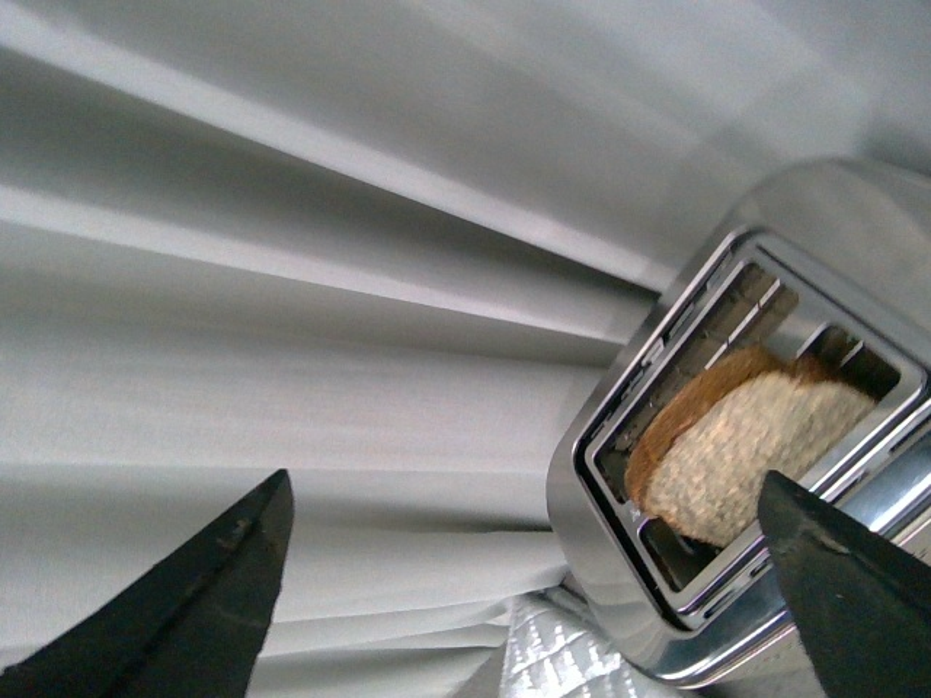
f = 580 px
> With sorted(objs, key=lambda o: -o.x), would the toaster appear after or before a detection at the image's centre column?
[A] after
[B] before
[B] before
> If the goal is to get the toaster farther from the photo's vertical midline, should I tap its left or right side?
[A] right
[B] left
[B] left
